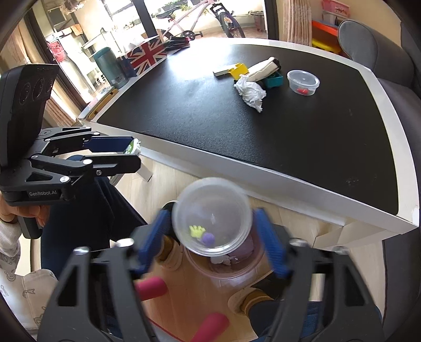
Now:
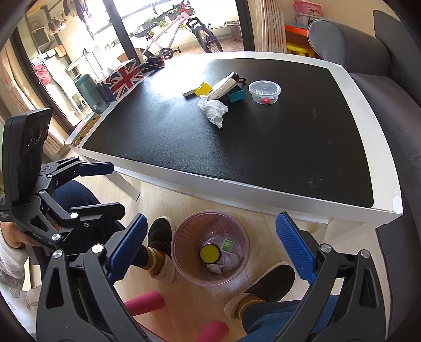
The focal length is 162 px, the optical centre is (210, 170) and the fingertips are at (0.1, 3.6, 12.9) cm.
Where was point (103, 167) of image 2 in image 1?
[120, 142]
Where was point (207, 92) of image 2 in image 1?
[244, 73]
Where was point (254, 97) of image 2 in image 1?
[292, 86]
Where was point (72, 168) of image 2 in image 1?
[80, 137]
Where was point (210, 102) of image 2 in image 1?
[249, 84]
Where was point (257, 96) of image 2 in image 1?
[295, 85]
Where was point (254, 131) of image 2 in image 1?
[293, 120]
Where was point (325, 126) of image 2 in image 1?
[358, 127]
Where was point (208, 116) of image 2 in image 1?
[245, 98]
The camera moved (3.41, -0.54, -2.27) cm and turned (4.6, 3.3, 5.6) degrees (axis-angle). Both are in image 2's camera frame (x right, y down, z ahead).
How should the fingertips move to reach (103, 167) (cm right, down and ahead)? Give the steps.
Match in image 1: (120, 142)
Lens distortion: too large to triangulate
Depth ≈ 19.3 cm
Right of the camera ≈ -15.0 cm
Down from the camera ≈ -0.4 cm
From the fingertips = (right, down, depth) - fingertips = (-15.0, -0.4, 19.3) - (0.1, 3.6, 12.9) = (-15.1, -4.0, 6.4) cm
Is that point where the fingertips would close? no
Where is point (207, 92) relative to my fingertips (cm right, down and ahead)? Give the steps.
Match in image 1: (244, 73)
Lens distortion: too large to triangulate
Depth ≈ 29.1 cm
Right of the camera ≈ -0.6 cm
Down from the camera ≈ -15.3 cm
From the fingertips = (right, down, depth) - fingertips = (-0.6, -15.3, 29.1) - (0.1, 3.6, 12.9) = (-0.7, -18.9, 16.2) cm
Is that point where the fingertips would close? no
